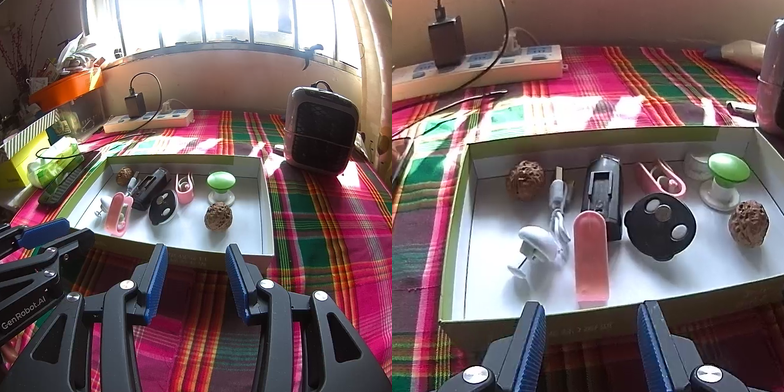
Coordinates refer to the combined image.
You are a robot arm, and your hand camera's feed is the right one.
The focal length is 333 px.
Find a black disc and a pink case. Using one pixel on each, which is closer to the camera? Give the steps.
Black disc: pixel (659, 226), depth ≈ 20.3 cm
Pink case: pixel (591, 255), depth ≈ 17.4 cm
Compare the depths: 17.4 < 20.3
Answer: pink case
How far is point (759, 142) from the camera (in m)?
0.255
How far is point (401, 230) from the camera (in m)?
0.222
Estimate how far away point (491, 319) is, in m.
0.139
